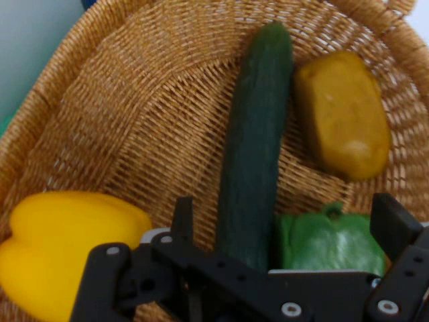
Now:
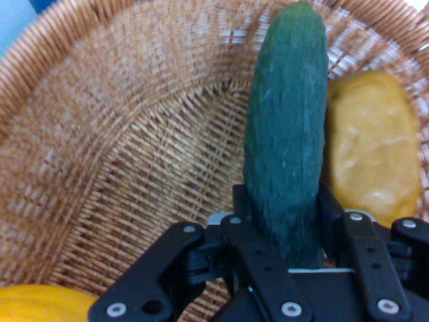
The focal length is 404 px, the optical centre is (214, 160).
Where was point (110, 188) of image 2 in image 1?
[144, 132]
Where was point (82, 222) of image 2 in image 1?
[121, 155]
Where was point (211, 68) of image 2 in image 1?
[227, 45]
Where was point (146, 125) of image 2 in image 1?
[174, 86]
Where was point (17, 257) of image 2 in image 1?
[70, 176]
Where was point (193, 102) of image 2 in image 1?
[211, 71]
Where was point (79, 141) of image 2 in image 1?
[122, 94]
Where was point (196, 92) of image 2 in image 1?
[214, 63]
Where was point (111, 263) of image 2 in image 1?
[142, 189]
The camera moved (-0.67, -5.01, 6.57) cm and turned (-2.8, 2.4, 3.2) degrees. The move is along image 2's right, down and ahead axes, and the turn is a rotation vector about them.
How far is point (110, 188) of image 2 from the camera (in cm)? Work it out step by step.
In image 1: (144, 132)
Lens distortion: small
Corrected for the turn = (144, 132) rotated by (2.8, -2.4, -3.2) degrees = (124, 116)
Disparity in y = 116 - 188 = -72 px
Pixels from centre = 116 - 160 = -44 px
Depth = (focal length * move down - pixels from centre * move ahead) / disparity = (404 * (-5.01) - (-44) * 6.57) / (-72) = (-2024.04 - (-289.08)) / (-72) = -1734.96 / (-72) = 24.1 cm
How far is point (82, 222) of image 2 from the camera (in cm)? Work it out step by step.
In image 1: (121, 155)
Lens distortion: small
Corrected for the turn = (121, 155) rotated by (2.8, -2.4, -3.2) degrees = (102, 141)
Disparity in y = 141 - 222 = -81 px
Pixels from centre = 141 - 160 = -19 px
Depth = (focal length * move down - pixels from centre * move ahead) / disparity = (404 * (-5.01) - (-19) * 6.57) / (-81) = (-2024.04 - (-124.83)) / (-81) = -1899.21 / (-81) = 23.4 cm
